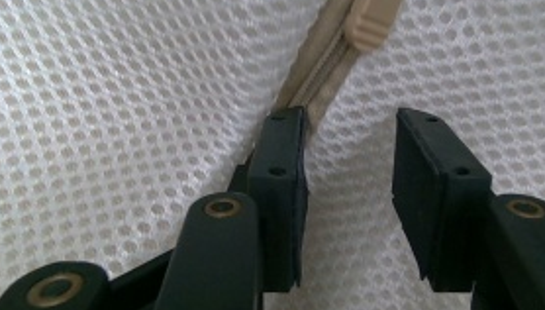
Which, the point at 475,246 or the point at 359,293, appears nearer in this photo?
the point at 475,246

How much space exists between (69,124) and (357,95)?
0.258ft

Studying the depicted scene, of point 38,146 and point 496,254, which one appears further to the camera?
point 38,146

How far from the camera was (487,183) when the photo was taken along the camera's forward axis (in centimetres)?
7.3

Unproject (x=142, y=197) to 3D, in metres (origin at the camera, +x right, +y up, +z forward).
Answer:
(-0.035, -0.011, 0.121)

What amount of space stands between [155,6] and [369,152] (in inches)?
2.84

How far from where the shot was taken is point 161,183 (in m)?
0.121

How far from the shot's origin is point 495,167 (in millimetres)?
113

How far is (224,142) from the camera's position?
0.116 metres

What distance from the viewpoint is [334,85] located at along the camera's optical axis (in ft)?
0.376

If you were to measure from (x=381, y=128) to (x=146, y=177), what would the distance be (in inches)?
2.60

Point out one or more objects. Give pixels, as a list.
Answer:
- mesh [102,55]

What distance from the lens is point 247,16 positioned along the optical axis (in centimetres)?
11.8

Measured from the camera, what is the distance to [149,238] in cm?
10.9

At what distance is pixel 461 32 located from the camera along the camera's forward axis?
11.6cm

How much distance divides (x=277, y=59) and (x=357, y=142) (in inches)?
1.31

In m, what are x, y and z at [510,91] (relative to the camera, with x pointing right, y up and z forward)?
(0.066, 0.018, 0.111)
